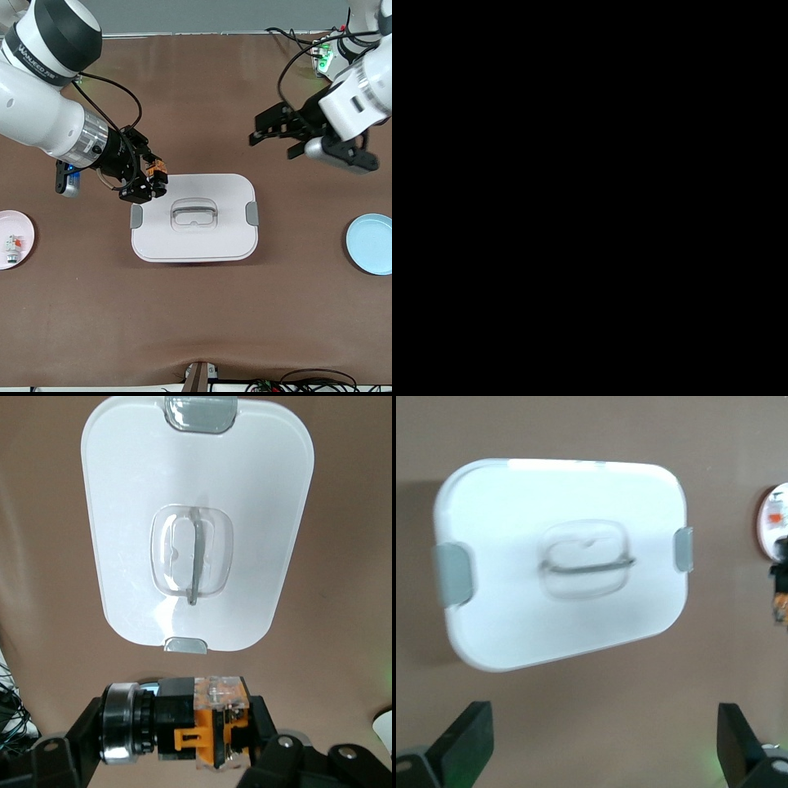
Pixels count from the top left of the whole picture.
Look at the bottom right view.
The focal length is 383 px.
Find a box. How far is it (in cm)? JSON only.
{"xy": [508, 605], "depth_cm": 43.2}
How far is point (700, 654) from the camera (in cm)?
80.9
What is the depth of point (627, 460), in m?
0.66
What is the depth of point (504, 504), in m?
0.42
